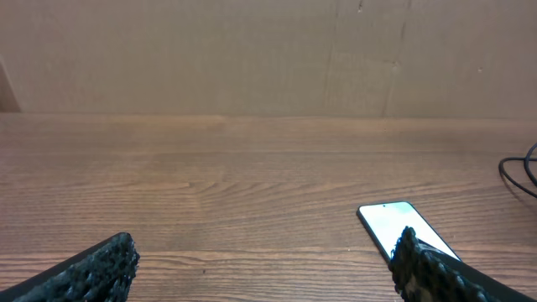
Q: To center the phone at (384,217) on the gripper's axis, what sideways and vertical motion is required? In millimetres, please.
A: right by 144 millimetres; down by 151 millimetres
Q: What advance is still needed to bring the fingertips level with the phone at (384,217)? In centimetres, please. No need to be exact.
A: 20 centimetres
